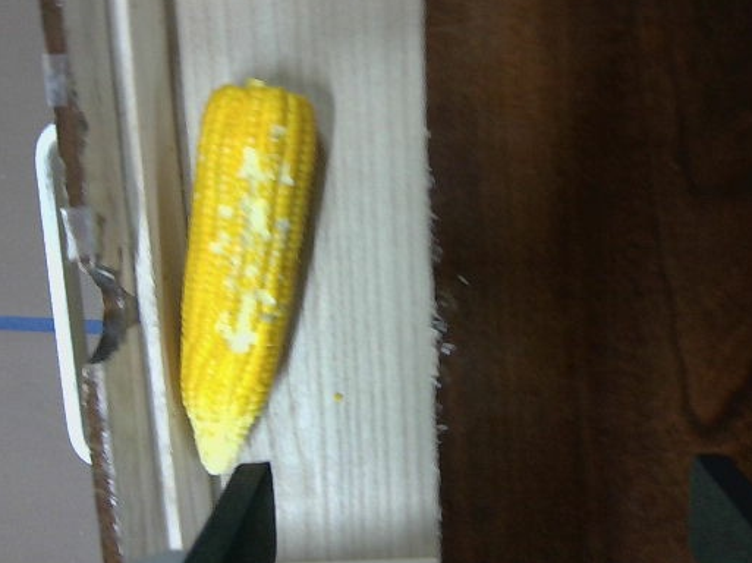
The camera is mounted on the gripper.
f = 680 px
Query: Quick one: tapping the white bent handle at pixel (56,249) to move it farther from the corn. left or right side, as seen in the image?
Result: Right.
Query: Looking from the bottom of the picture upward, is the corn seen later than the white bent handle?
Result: Yes.
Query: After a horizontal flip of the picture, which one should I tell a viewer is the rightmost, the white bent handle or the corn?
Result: The white bent handle.
